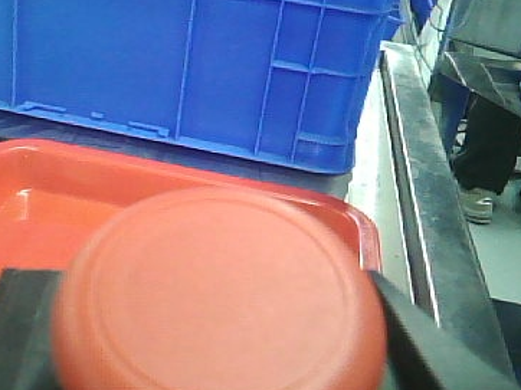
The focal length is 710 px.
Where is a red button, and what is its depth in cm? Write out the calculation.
Location: (219, 321)
Edge pixels: (53, 333), (384, 333)
Apparent size = 384 - 53 = 331 px
Physical size ≈ 3.7 cm
Depth = focal length * physical size / apparent size = 710 * 3.7 / 331 = 7.9 cm
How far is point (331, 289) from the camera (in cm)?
8.5
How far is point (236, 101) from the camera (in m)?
0.55
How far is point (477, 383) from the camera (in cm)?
8.1
